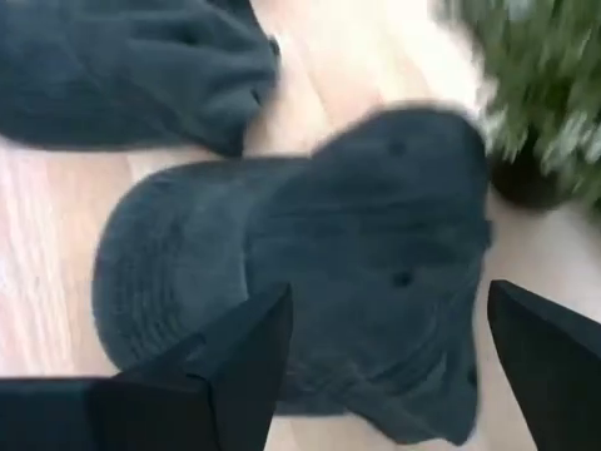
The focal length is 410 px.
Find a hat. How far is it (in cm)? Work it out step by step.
Pixel: (353, 224)
Edges: (99, 250), (478, 280)
Span in pixels = sqrt((478 - 99)**2 + (280 - 250)**2) = 380 px
Physical span ~ 18.4 cm
Distance = focal length * physical span / span in pixels = 410 * 18.4 / 380 = 19.9 cm
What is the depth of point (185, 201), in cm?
21.9
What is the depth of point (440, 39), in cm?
35.7
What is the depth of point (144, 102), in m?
0.247
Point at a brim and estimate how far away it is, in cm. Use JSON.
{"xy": [169, 282], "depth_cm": 19.8}
